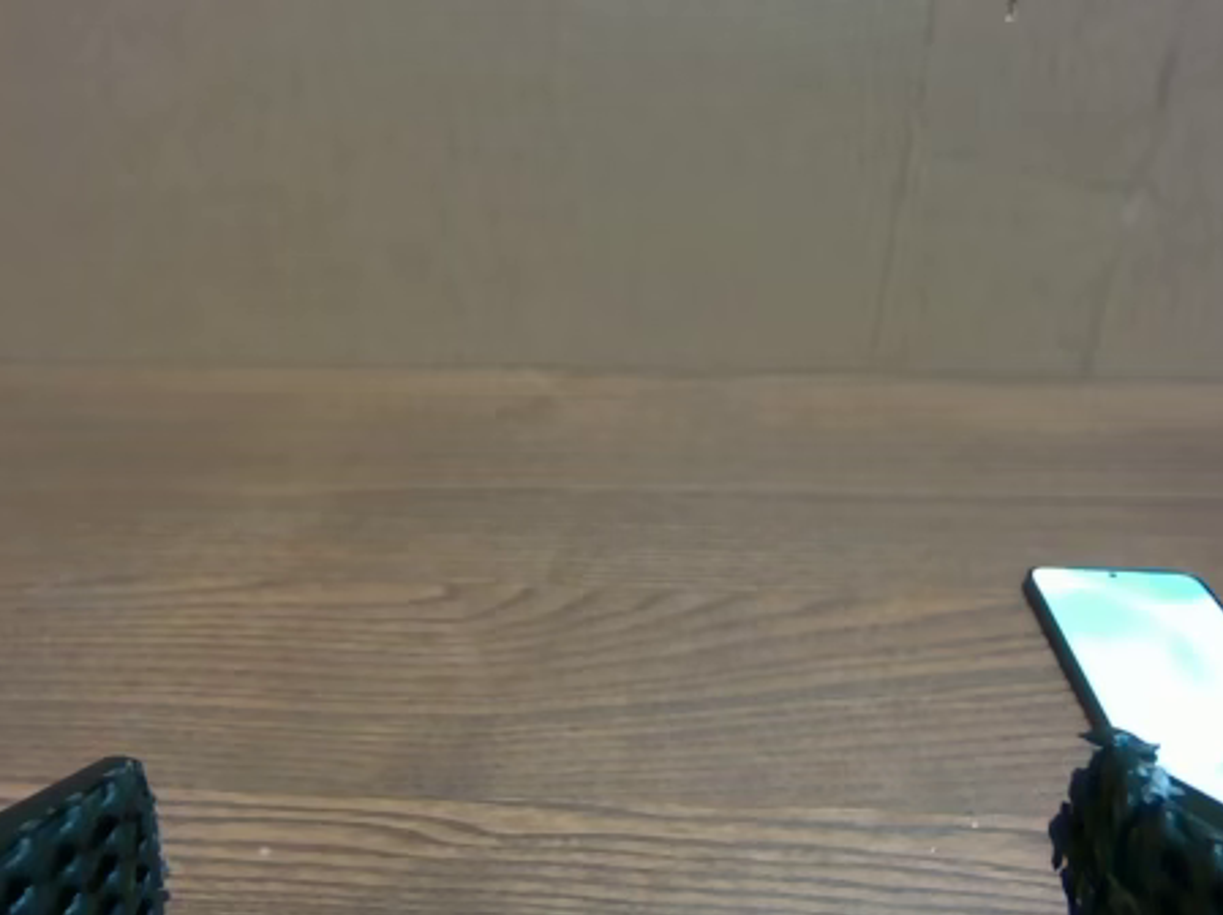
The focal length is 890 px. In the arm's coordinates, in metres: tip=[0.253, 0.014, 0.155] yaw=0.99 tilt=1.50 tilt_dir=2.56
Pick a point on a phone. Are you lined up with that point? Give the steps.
Phone: at (1167, 668)
Where the gripper would land if lowered straight down: below the image
Gap right in the image ≈ 0.230 m
Gap up in the image ≈ 0.199 m
Image right, in the arm's axes = (cos(yaw), sin(yaw)) = (cos(0.99), sin(0.99)) = (0.549, 0.836)
Image up, in the arm's axes = (-sin(yaw), cos(yaw)) = (-0.836, 0.549)
Move = gap right * image right + gap up * image up = 0.230 * (0.549, 0.836) + 0.199 * (-0.836, 0.549) = (-0.040, 0.302) m
Goal = tip + move = (0.253, 0.014) + (-0.040, 0.302) = (0.213, 0.316) m
Length of the move = sqrt((-0.040)^2 + 0.302^2) = 0.305 m
Lined up (within 0.02 m)? 0.305 >= 0.02, so no
